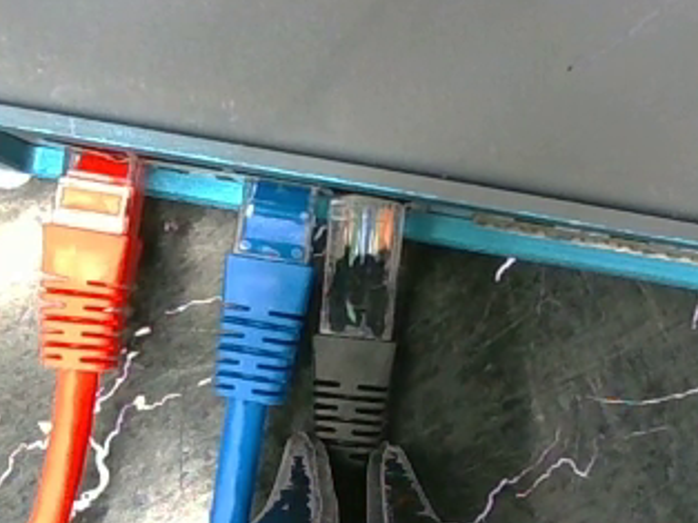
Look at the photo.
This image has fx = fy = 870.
How far is pixel <559, 219> from me, looking through this camera? A rough figure will do.
Answer: Roughly 4 inches from the viewpoint.
how about pixel <681, 41>, is it farther than 2 inches from the camera
Answer: Yes
Say how far pixel <592, 330> is from pixel <56, 257>. A rough figure will do.
Answer: I'd say 4 inches.
Could you estimate how far pixel <56, 257> is from the camera? A rough figure will do.
Answer: About 5 inches from the camera.
How much distance separates the camera from pixel <441, 1>? A rough figure will do.
Answer: I'd say 4 inches.
